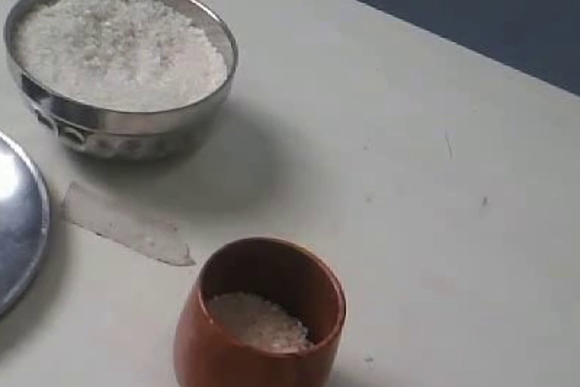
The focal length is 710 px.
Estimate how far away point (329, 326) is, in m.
0.32
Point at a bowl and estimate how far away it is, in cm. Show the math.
Location: (109, 134)
Edge pixels: (9, 68), (234, 68)
Size in the image = 234 - 9 = 225 px
Physical size ≈ 13.0 cm
Distance from the camera = focal length · physical size / size in the image = 710 · 13.0 / 225 = 41.0 cm
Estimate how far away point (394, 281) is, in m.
0.43
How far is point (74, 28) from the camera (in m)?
0.45
